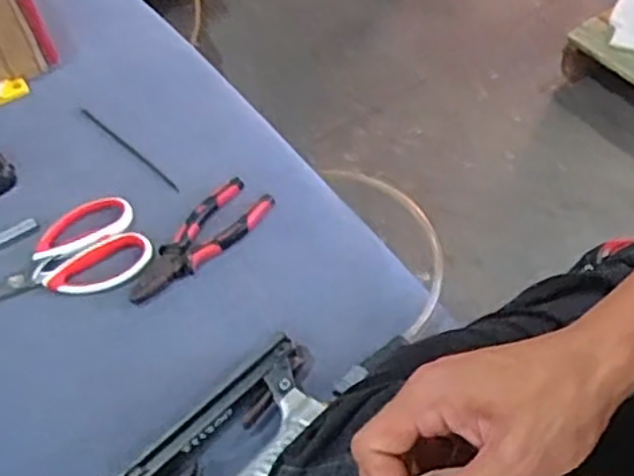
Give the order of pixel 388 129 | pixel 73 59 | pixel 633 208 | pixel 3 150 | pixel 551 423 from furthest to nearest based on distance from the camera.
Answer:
pixel 388 129 > pixel 633 208 > pixel 73 59 > pixel 3 150 > pixel 551 423

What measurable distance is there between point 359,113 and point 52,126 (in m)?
1.190

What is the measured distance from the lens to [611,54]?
1722 mm

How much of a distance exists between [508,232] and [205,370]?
3.680 feet

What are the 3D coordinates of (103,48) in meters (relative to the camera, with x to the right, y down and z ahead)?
(-0.245, -0.217, 0.912)

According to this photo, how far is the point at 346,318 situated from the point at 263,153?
0.685ft

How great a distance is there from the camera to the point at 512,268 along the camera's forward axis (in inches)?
61.82

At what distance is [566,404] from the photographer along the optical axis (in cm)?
30.9

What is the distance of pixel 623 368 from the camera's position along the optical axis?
12.44 inches

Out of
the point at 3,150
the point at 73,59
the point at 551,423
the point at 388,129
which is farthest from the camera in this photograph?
the point at 388,129

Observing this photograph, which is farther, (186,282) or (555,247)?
(555,247)

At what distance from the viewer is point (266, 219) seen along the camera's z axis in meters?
0.713

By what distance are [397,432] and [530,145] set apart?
1.524m

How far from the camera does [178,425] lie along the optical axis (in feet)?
1.853

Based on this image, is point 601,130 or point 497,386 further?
point 601,130

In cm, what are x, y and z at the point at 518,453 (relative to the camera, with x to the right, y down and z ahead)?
(8.4, 9.0, 30.5)

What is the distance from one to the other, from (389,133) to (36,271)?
4.156 ft

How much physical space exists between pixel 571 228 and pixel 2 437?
1.280 m

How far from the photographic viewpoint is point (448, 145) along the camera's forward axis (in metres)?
1.804

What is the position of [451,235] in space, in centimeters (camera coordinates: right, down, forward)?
(28.9, -0.5, 161.4)

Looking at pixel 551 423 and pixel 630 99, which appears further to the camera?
pixel 630 99

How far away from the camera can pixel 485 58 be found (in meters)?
2.050

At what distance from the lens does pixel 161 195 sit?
0.741 metres
